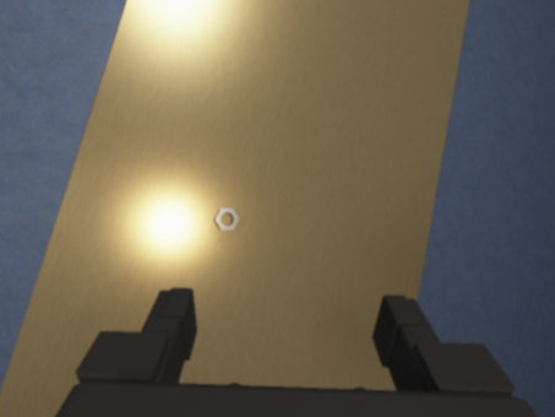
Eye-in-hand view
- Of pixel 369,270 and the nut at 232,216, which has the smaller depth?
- The nut at 232,216
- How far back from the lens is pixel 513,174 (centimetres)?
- 186.1 cm
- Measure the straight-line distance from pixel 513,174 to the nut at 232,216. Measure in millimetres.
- 2068 mm
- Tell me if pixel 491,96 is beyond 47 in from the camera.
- Yes
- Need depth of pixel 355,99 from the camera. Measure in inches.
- 18.6 in
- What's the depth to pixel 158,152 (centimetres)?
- 35.5 cm
